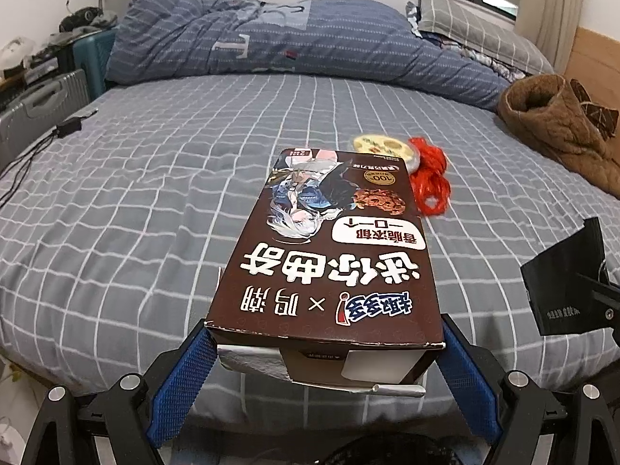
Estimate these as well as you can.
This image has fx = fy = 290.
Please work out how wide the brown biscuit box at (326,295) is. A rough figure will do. approx. 87 mm
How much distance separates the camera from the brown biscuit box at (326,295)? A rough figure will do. approx. 108 mm
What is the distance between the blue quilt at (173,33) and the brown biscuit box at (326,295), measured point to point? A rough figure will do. approx. 1055 mm
